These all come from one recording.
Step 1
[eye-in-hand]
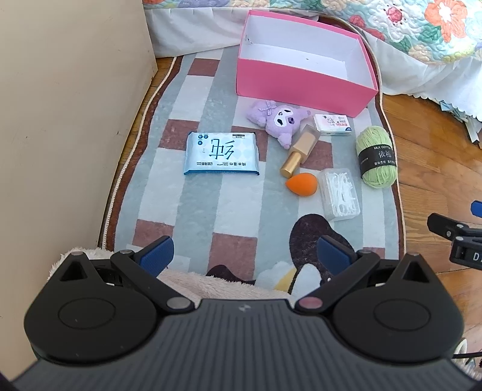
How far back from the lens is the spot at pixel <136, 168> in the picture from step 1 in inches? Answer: 13.3 in
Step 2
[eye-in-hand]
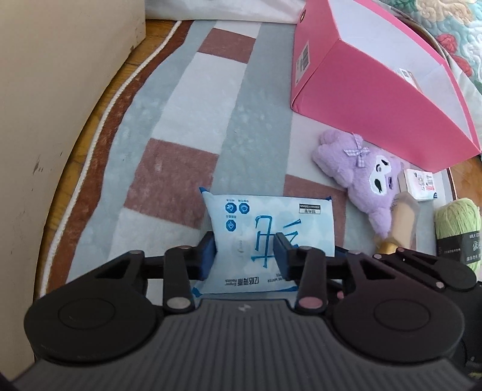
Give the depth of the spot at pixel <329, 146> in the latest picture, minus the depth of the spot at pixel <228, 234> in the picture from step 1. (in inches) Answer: -5.2 in
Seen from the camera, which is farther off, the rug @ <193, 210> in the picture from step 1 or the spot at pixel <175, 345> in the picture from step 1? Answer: the rug @ <193, 210> in the picture from step 1
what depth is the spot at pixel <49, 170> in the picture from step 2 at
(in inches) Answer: 4.8 in
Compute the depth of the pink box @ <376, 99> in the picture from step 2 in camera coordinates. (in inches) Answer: 6.4 in
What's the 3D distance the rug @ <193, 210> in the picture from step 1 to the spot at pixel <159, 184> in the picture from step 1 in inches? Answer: 2.7 in
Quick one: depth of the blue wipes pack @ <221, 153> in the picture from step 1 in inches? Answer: 14.0 in
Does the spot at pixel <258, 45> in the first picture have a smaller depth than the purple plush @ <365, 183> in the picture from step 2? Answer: no
